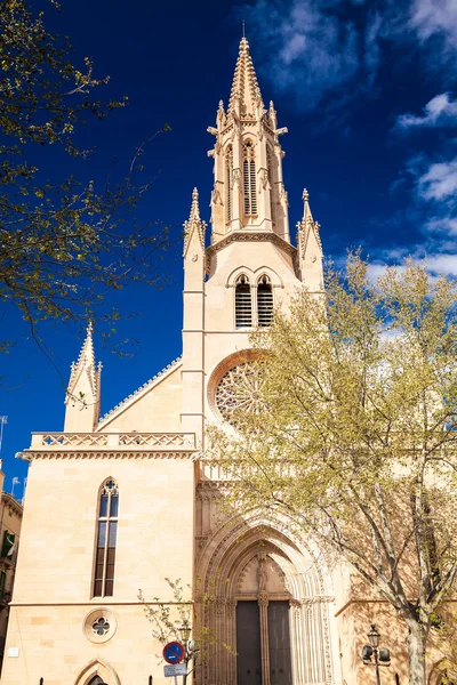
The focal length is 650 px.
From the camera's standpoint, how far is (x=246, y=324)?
27.7 meters

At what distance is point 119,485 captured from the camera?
2012 cm

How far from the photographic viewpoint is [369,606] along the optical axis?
62.3 feet

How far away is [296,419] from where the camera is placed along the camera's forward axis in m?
15.2

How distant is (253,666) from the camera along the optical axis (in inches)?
818

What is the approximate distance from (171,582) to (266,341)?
7.33m

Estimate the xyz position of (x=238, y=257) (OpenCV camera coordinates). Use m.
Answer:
(0.43, -3.80, 29.05)

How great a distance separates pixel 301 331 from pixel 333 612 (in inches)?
394

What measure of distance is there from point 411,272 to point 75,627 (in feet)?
43.3

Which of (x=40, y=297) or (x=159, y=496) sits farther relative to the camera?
(x=159, y=496)

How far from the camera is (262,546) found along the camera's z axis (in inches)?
881

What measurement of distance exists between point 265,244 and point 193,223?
11.2ft

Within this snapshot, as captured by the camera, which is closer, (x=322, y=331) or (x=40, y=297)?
(x=40, y=297)

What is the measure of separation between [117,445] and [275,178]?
18.3 metres

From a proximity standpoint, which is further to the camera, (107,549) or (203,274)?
(203,274)

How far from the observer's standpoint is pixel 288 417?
50.1 feet

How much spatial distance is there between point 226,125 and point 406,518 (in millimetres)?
22899

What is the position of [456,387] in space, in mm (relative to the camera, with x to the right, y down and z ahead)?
(5060, 1002, 14461)

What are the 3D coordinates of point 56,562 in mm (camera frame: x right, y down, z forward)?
(-4974, 6363, 18844)

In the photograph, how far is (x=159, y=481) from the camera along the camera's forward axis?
2014 centimetres

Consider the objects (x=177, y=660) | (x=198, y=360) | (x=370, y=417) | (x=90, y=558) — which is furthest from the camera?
(x=198, y=360)

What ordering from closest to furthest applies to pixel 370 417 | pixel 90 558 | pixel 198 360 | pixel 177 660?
pixel 177 660 < pixel 370 417 < pixel 90 558 < pixel 198 360

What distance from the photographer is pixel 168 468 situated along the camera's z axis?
20.3 meters
